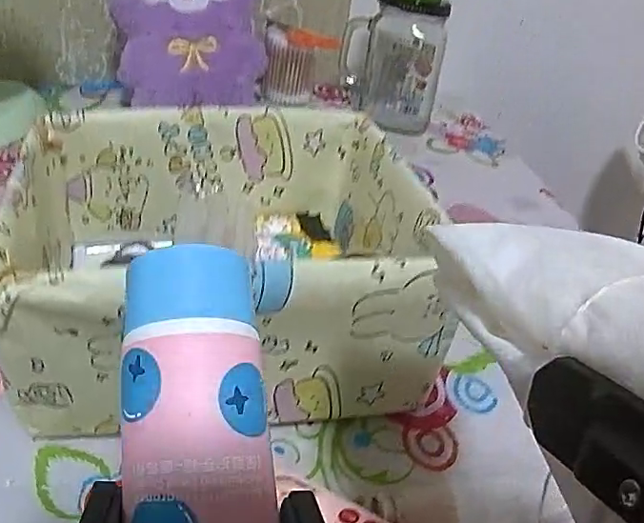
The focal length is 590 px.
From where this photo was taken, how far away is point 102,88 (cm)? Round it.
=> It's 60cm away.
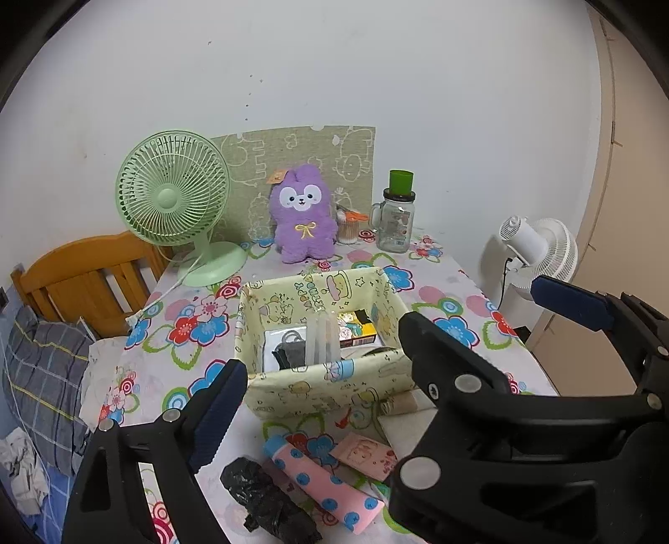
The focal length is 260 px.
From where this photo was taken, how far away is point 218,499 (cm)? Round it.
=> It's 19cm away.
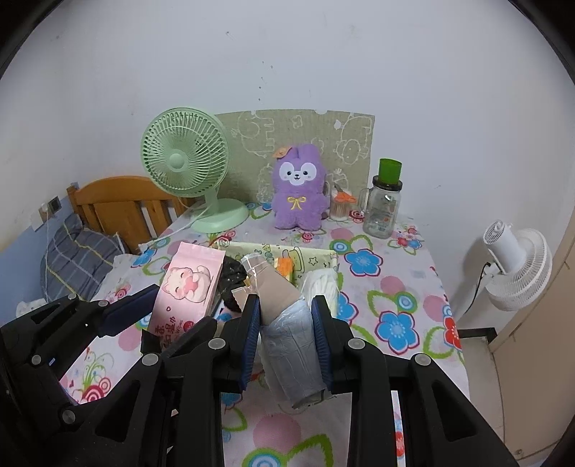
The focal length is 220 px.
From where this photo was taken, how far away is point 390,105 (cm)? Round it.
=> It's 43cm away.
